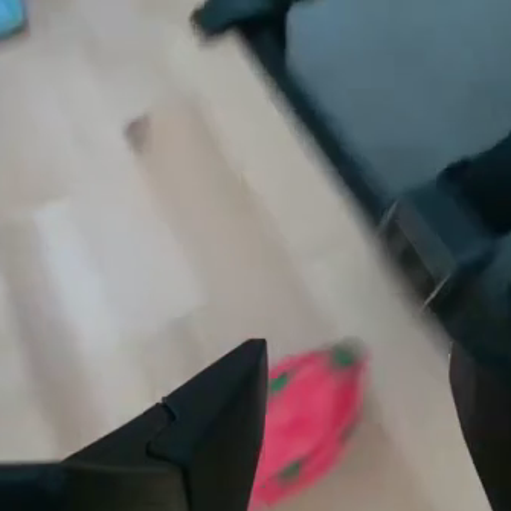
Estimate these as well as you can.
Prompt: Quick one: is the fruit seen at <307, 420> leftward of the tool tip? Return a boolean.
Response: true

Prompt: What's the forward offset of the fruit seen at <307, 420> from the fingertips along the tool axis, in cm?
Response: 6.2 cm

